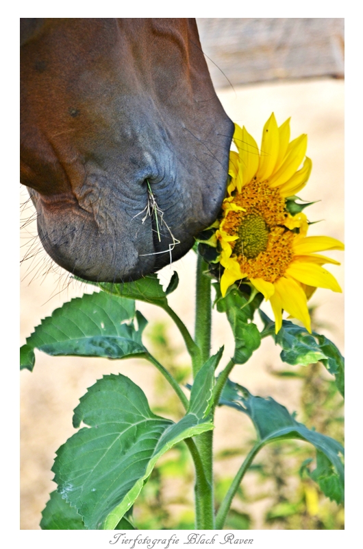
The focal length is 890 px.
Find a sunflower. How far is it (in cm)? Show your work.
Pixel: (270, 224)
Opposite edges: (272, 112), (279, 329)
Size in the image = √((279 − 272)² + (329 − 112)²) = 217 px
Actual size ≈ 19.0 cm
Depth = focal length × actual size ÷ size in the image = 890 × 19.0 ÷ 217 = 77.9 cm
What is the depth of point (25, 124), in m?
0.748
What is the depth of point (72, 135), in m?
0.736
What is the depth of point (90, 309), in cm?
85.0
